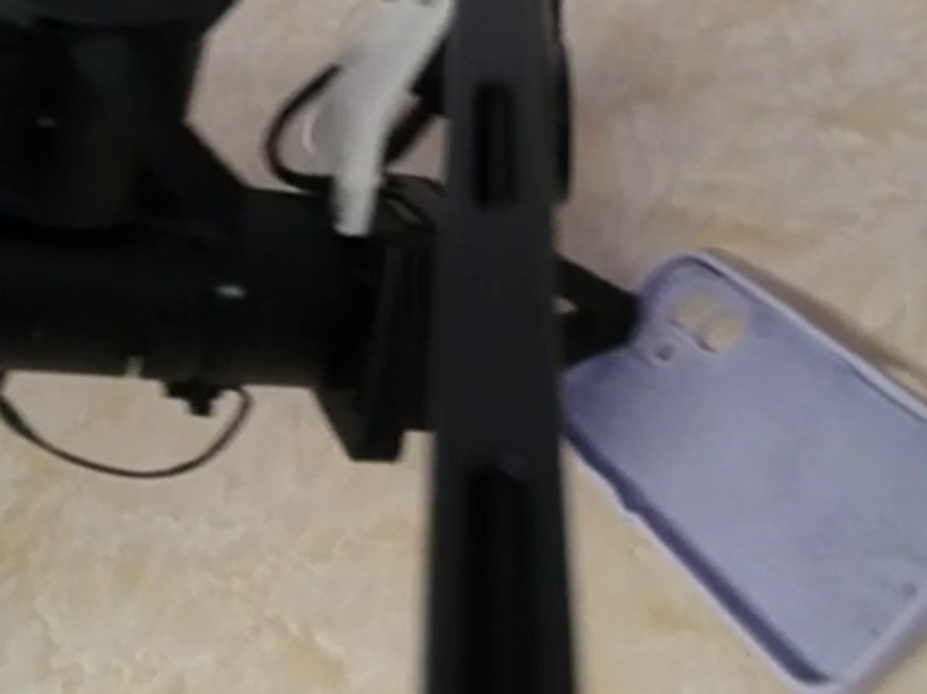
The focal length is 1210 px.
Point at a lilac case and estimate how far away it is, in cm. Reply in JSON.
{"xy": [828, 505], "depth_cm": 31.3}
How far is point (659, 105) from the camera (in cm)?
45.9
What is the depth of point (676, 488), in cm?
34.5
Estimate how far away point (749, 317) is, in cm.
36.9
